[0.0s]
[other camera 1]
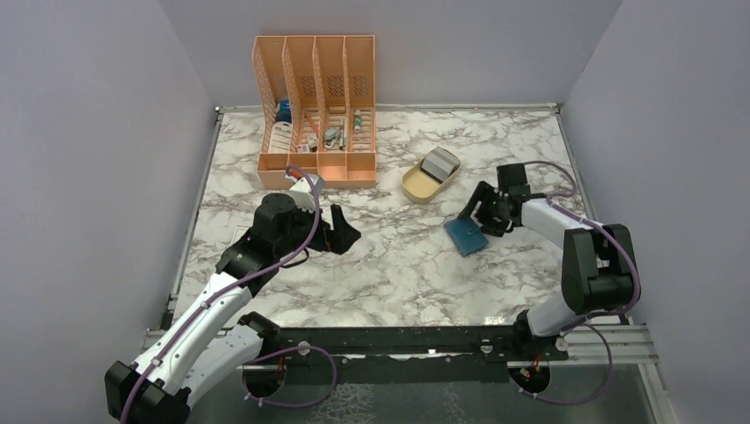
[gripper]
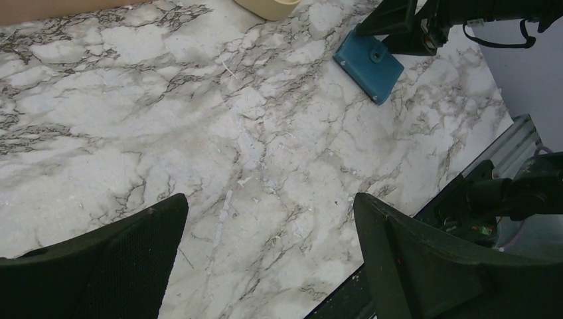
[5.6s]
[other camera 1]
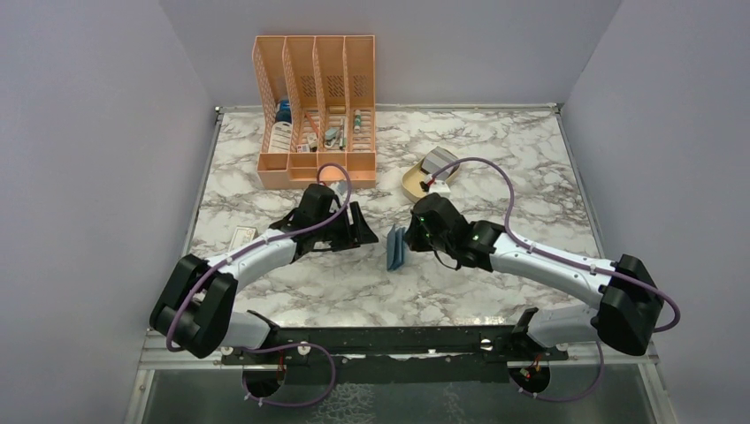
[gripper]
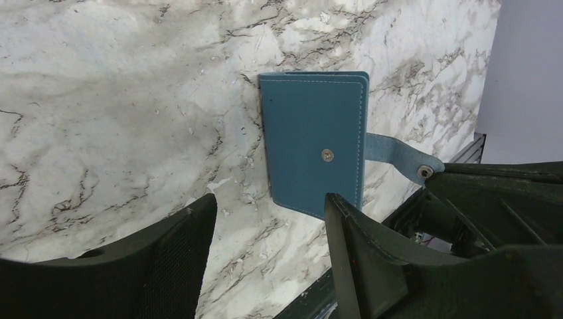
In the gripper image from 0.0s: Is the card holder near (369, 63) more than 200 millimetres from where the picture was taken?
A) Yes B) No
A) Yes
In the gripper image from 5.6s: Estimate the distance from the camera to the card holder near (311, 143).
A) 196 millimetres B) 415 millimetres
A) 196 millimetres
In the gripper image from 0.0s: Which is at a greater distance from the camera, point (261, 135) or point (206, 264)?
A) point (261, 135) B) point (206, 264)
A) point (261, 135)
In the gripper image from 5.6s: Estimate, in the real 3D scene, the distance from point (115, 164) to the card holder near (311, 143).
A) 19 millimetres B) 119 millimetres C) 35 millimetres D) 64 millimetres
B) 119 millimetres
